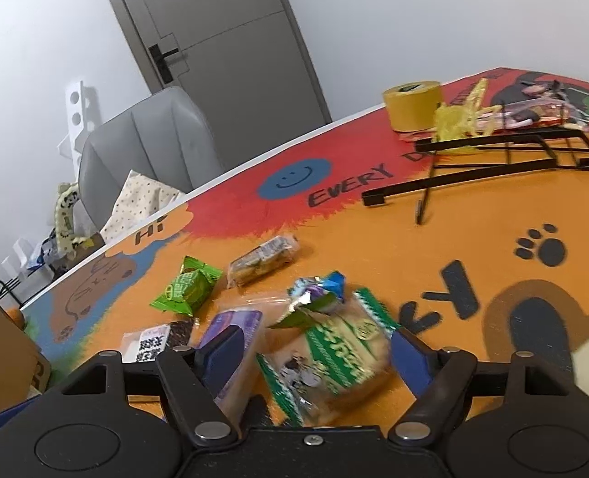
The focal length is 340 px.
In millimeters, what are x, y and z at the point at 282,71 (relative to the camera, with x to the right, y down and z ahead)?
(-79, -944, 1766)

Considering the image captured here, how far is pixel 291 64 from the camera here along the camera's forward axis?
5.768ft

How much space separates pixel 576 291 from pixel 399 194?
18.1 centimetres

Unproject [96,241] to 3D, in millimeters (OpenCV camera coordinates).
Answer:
(-1006, 2, 1529)

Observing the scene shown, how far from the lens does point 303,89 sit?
185.3 cm

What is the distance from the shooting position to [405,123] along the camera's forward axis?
399 millimetres

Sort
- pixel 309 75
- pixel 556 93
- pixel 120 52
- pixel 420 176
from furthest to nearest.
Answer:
pixel 309 75 → pixel 120 52 → pixel 556 93 → pixel 420 176

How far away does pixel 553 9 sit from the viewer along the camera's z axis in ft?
1.263

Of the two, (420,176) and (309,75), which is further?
(309,75)

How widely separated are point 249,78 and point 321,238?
67.42 inches

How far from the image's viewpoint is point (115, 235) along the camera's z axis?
90.8cm

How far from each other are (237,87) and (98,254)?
4.987 ft

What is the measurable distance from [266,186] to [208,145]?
1.759ft

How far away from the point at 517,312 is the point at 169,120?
3.229 feet

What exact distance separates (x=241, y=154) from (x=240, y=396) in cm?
185.7

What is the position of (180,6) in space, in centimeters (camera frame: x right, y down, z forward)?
(-61.8, -122.8, 142.0)

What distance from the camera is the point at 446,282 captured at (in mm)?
206

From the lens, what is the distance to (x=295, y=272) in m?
0.272

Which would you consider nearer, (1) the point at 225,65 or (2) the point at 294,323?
(2) the point at 294,323

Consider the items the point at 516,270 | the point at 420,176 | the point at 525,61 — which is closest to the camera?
the point at 516,270

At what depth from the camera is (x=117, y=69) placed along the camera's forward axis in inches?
58.13

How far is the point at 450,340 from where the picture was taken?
0.173 meters

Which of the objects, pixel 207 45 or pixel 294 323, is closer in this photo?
pixel 294 323
